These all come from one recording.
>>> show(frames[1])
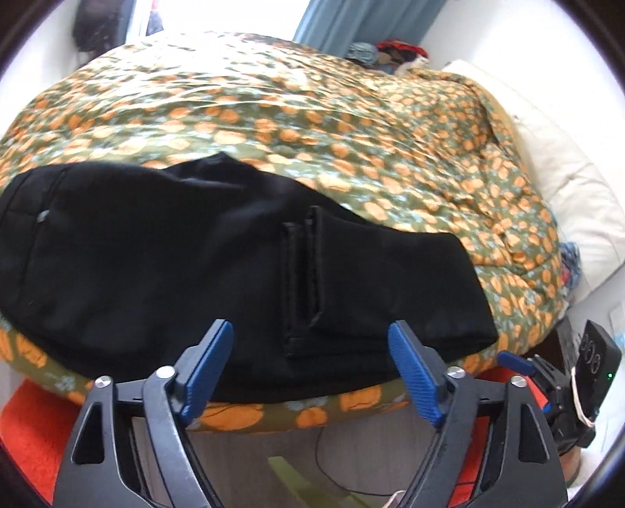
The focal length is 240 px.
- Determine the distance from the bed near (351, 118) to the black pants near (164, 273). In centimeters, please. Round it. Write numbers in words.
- fifty-nine centimetres
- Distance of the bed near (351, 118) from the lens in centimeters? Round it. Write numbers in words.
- fifty-five centimetres
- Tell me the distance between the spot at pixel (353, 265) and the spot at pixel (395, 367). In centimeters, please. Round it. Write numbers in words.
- eleven centimetres
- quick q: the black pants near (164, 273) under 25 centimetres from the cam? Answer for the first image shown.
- yep
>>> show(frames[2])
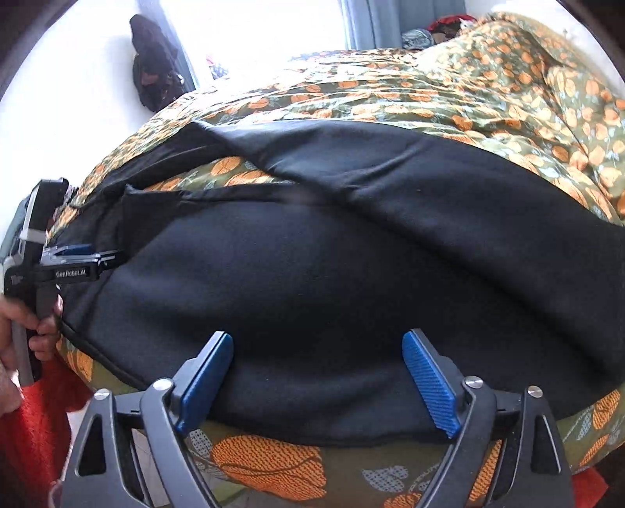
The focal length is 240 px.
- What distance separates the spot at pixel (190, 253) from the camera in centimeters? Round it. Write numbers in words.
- fifteen centimetres
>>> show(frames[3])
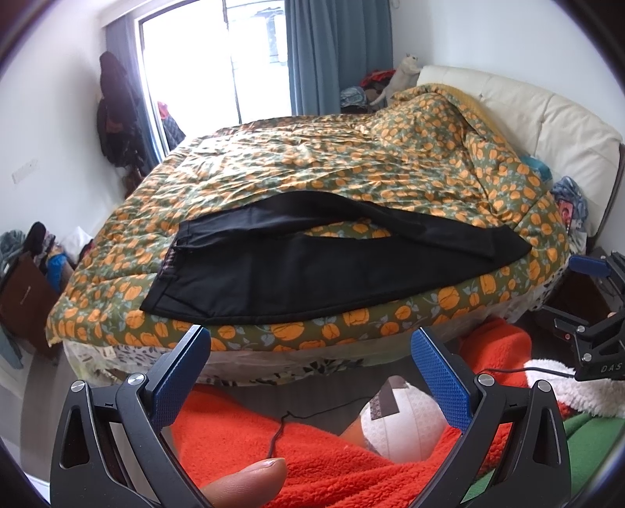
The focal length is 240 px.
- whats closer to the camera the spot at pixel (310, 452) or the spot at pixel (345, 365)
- the spot at pixel (310, 452)
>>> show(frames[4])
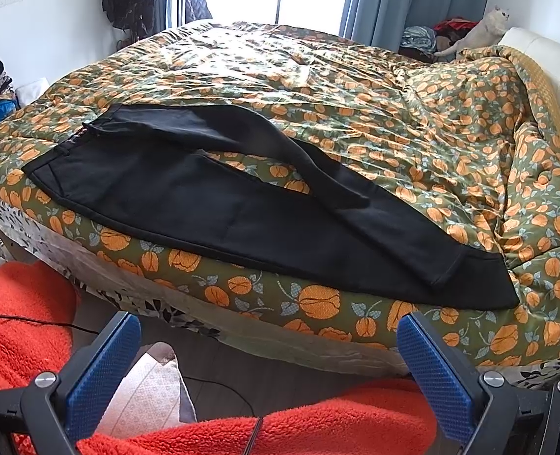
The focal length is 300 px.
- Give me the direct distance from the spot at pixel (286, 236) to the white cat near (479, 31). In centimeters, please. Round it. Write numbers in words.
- two hundred nine centimetres
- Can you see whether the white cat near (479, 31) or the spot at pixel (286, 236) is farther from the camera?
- the white cat near (479, 31)
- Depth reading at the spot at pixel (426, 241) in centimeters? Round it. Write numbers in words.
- forty-five centimetres
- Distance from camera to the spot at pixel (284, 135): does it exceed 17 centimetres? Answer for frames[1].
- yep
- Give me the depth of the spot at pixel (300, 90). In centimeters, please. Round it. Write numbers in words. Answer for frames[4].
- ninety-two centimetres
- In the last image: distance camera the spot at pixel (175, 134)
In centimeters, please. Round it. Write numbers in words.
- fifty-six centimetres
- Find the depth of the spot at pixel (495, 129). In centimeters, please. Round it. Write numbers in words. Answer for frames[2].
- twenty-three centimetres
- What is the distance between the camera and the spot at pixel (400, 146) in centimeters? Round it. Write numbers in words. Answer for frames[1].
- fifty-eight centimetres
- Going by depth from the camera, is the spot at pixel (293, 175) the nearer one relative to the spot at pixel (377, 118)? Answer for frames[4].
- yep
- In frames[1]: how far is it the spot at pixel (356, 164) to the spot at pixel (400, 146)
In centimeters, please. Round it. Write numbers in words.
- twenty-six centimetres
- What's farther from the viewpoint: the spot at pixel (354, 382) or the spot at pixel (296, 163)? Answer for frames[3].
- the spot at pixel (296, 163)
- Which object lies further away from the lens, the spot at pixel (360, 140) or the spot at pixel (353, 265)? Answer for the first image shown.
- the spot at pixel (360, 140)
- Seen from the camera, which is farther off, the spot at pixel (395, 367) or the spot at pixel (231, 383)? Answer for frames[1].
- the spot at pixel (395, 367)
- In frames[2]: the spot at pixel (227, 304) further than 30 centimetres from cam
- nope
